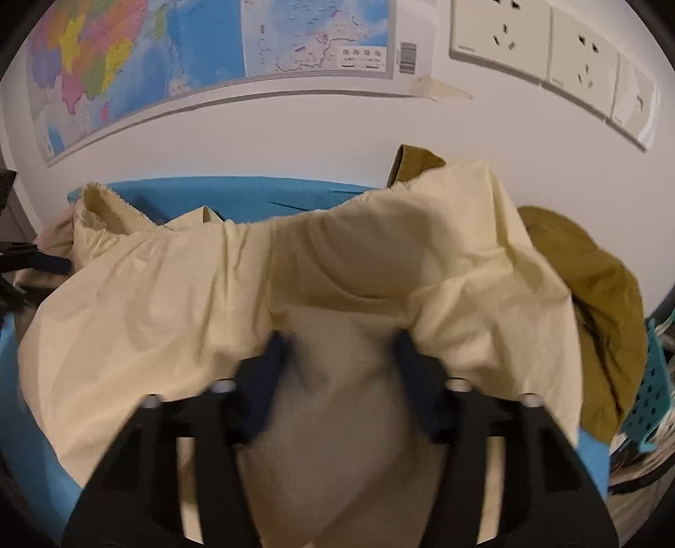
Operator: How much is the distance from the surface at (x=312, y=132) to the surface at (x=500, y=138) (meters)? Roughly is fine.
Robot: 0.18 m.
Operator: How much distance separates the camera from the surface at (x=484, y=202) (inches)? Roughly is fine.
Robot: 5 in.
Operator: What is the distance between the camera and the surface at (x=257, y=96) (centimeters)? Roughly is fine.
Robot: 21 cm.
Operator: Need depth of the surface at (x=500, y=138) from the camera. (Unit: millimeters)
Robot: 174 mm.
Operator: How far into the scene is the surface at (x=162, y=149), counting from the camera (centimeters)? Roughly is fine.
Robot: 27 cm.
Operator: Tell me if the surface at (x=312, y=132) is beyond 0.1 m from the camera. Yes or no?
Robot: Yes.
